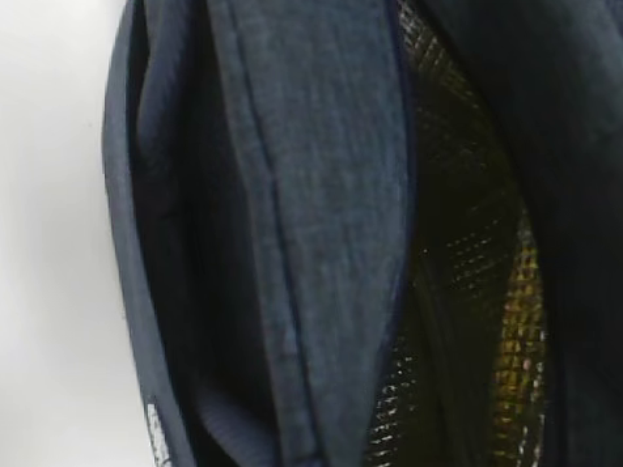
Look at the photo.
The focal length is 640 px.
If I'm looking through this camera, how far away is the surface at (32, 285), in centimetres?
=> 31.7 cm.
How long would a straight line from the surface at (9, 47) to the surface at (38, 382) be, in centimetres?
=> That's roughly 17.0 cm.
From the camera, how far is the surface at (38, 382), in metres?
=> That's 0.313 m.
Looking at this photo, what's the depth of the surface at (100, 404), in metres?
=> I'd say 0.314 m.
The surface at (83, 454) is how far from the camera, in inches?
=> 12.2 in, roughly.
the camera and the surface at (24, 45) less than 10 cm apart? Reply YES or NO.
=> NO
